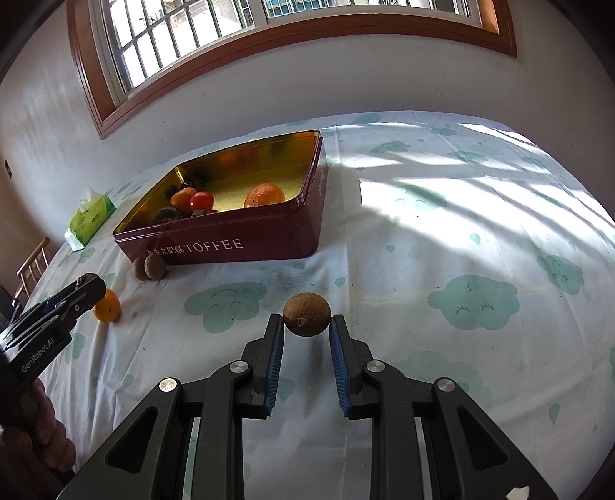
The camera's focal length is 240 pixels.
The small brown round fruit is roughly 2.5 cm across.
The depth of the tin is 17.8 cm.
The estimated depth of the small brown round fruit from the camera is 11.4 cm.
